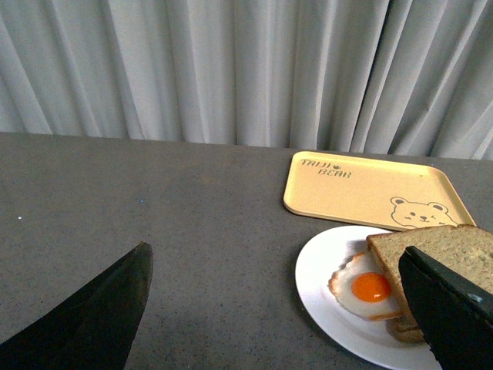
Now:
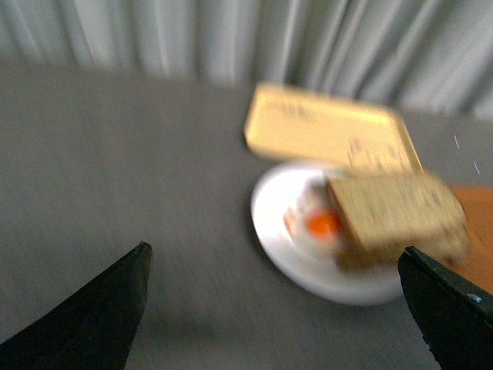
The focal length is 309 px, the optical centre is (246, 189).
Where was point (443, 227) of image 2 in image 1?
out of view
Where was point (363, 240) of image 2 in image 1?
hidden
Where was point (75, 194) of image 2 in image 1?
hidden
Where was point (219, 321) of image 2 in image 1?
out of view
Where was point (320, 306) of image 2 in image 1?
out of view
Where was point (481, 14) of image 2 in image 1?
out of view
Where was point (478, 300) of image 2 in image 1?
on the gripper
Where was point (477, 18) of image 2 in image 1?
out of view
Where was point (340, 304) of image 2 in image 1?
out of view
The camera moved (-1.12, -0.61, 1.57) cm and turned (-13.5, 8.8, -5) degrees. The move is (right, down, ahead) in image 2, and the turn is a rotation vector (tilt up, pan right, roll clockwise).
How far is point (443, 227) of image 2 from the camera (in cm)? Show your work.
Same point in image 1: out of view, so can't triangulate
Estimated depth ≈ 31.5 cm
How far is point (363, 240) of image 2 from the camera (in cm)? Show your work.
Same point in image 1: hidden, so can't triangulate
Estimated depth ≈ 29.9 cm
